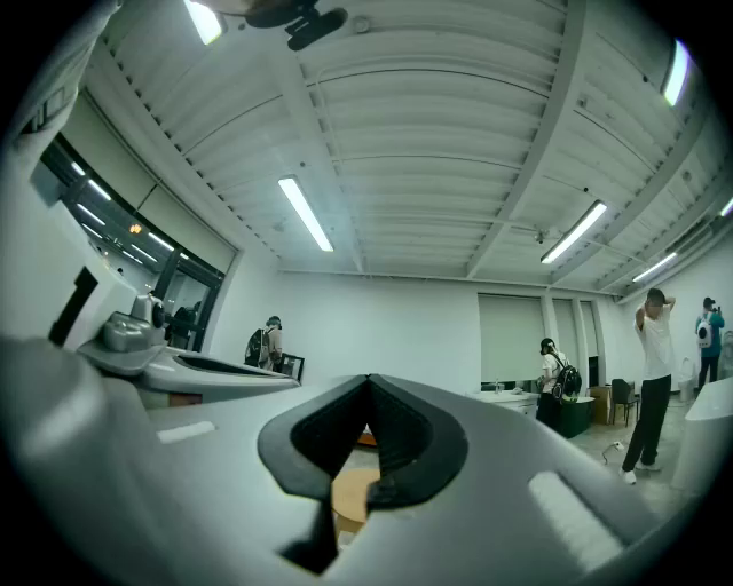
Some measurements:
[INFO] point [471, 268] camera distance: 251 cm.
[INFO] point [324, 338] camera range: 286 cm.
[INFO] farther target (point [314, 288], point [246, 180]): Point [314, 288].
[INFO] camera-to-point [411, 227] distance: 215 cm.
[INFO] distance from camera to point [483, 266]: 263 cm.
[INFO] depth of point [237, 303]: 254 cm.
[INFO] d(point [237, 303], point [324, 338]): 164 cm.
